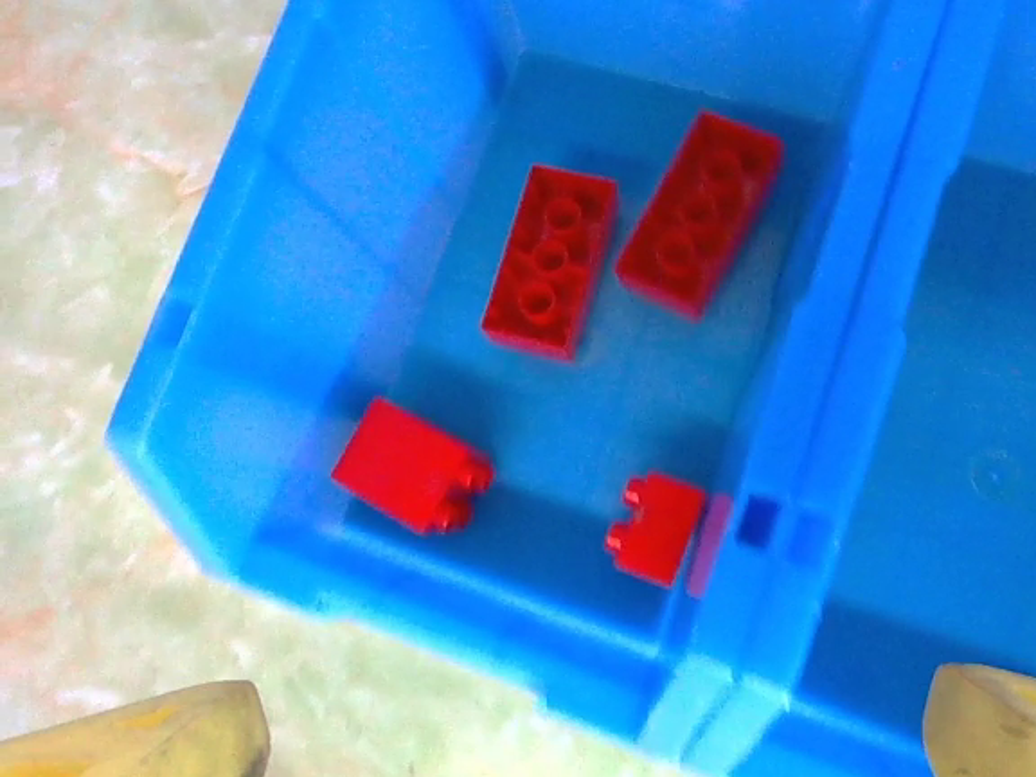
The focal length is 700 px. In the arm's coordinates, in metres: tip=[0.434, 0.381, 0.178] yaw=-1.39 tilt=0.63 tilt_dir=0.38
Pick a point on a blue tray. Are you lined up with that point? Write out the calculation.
Blue tray: at (330, 286)
Going straight down, the gripper lands at: (656, 618)
Error right in the picture: about -0.091 m
Error up in the picture: about 0.103 m
Picture right, in the arm's axes = (cos(yaw), sin(yaw)) = (cos(-1.39), sin(-1.39)) = (0.180, -0.984)
Picture up, in the arm's axes = (-sin(yaw), cos(yaw)) = (0.984, 0.180)
Move = error right * picture right + error up * picture up = -0.091 * (0.180, -0.984) + 0.103 * (0.984, 0.180) = (0.085, 0.108) m
New position = tip + move = (0.434, 0.381) + (0.085, 0.108) = (0.519, 0.489) m
Length of the move = sqrt(0.085^2 + 0.108^2) = 0.137 m
Lined up (within 0.02 m)? 0.137 >= 0.02, so no
